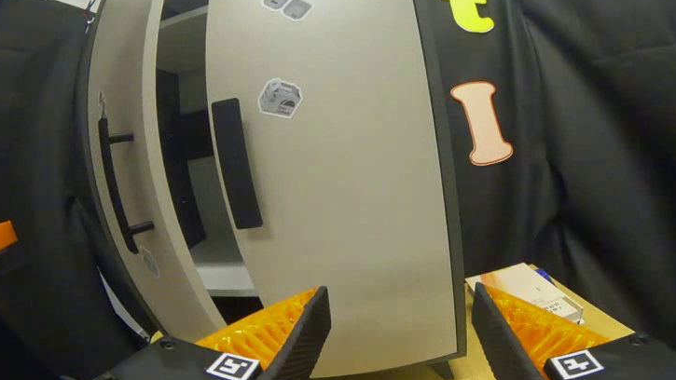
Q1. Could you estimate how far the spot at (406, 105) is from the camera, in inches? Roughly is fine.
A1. 12in from the camera.

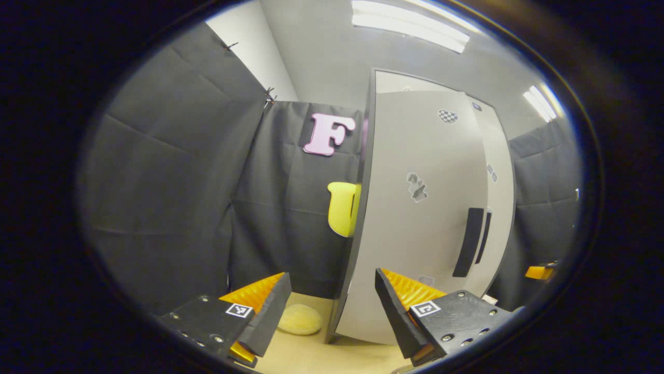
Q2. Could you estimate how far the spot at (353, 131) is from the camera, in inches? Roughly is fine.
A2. 41in from the camera.

